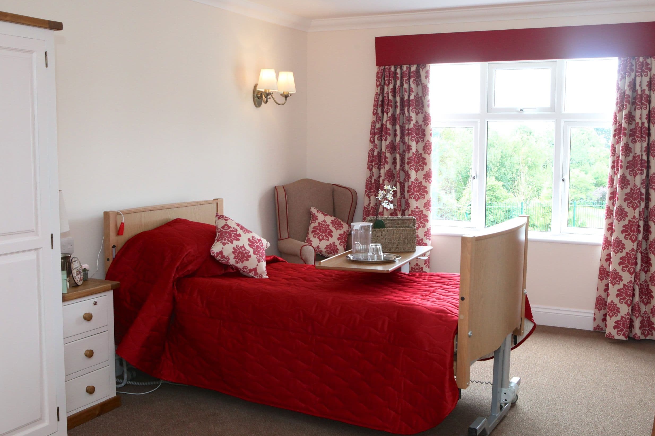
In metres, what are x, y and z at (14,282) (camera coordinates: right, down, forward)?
(-1.25, 0.26, 2.34)

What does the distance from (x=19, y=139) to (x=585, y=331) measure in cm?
400

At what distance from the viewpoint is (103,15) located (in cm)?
319

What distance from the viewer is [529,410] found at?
3.03m

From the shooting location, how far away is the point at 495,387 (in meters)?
2.83

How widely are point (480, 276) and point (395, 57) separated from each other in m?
2.79

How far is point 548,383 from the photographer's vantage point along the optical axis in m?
3.38

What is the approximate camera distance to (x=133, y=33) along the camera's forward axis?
133 inches

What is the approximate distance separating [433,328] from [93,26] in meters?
2.38

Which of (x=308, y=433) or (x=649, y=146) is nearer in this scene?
(x=308, y=433)

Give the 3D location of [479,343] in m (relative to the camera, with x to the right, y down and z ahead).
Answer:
(0.66, 0.55, 2.51)

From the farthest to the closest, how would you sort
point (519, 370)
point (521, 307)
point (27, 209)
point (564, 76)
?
point (564, 76) > point (519, 370) > point (521, 307) > point (27, 209)

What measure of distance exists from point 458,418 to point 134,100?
2530 mm

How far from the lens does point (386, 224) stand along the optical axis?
3.47m

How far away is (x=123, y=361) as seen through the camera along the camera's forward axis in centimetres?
324

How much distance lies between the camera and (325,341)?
2.71 m

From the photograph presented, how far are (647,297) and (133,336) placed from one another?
11.6ft

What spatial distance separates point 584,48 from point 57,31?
3.53 meters

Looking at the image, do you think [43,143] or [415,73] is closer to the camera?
[43,143]

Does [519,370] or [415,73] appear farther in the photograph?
[415,73]

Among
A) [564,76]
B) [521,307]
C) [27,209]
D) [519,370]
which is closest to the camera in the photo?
[27,209]

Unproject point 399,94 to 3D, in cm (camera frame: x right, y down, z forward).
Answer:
(60, -103, 478)

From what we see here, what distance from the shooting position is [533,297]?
4.60 meters
